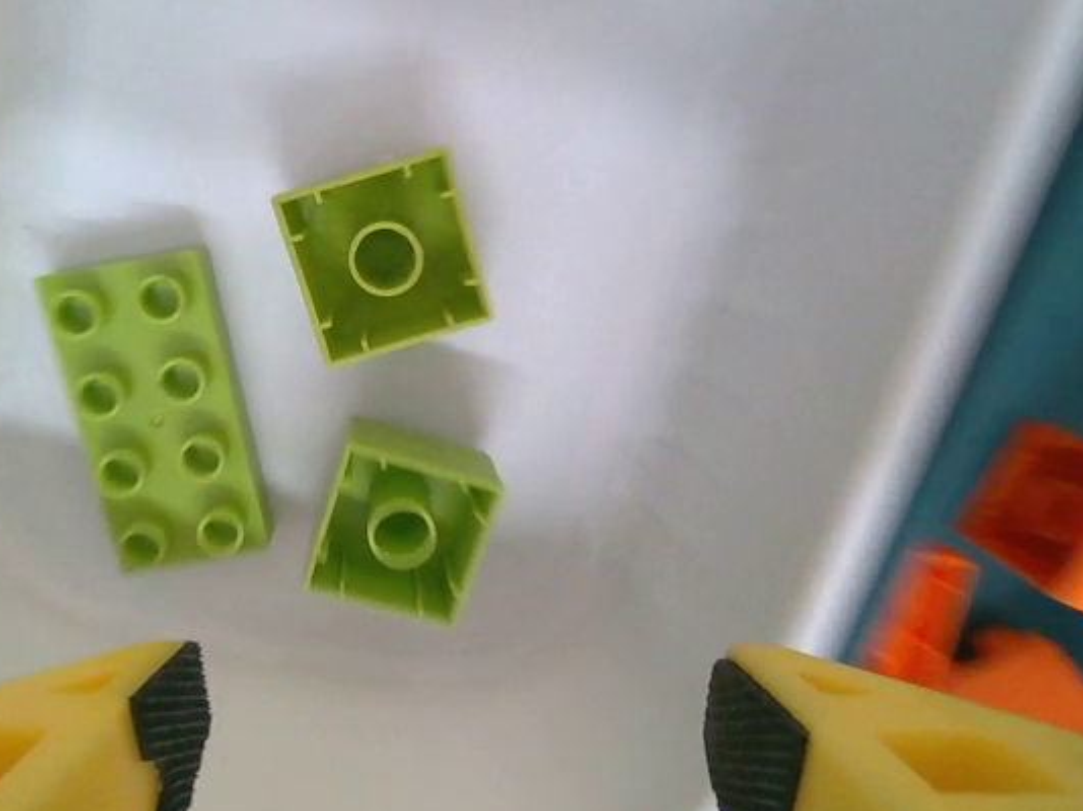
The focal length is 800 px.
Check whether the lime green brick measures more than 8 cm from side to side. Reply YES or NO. NO
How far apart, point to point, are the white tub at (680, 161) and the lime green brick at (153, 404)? I'd say 11.5 cm.
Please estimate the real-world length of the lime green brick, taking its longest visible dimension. Approximately 6.2 cm.
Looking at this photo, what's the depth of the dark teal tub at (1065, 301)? The depth is 17.9 cm.
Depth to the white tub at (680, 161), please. Roughly 16.1 cm.
